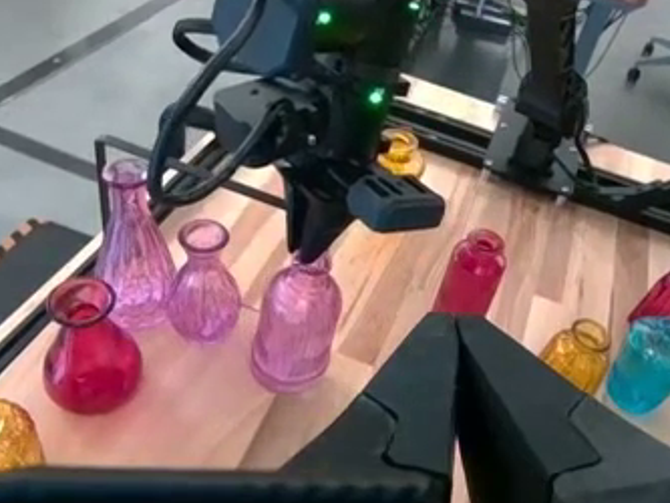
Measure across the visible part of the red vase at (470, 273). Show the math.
True size ≈ 4.7 cm
Edges: (449, 266), (498, 283)
Size in the image = √((498 - 449)² + (283 - 266)²) = 52 px
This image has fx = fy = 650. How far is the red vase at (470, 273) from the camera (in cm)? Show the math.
Distance from the camera = focal length × true size / size in the image = 650 × 4.7 / 52 = 58.8 cm
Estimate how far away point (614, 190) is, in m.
0.88
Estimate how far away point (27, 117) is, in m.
2.12
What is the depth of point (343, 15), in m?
0.34
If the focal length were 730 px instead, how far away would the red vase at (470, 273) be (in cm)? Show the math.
Distance from the camera = focal length × true size / size in the image = 730 × 4.7 / 52 = 66.0 cm
